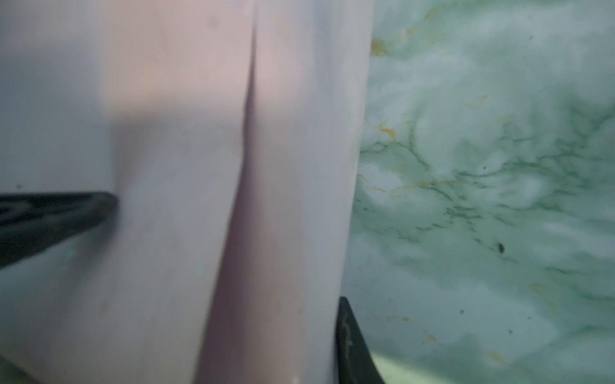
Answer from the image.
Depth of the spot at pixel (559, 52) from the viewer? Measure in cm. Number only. 9.0
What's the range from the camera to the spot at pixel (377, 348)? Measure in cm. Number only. 10.6
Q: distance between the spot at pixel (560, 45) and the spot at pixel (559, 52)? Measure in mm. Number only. 3
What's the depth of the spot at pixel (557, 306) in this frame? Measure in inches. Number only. 3.4
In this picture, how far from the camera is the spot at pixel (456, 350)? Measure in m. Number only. 0.095
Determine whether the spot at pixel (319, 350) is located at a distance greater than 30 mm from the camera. yes
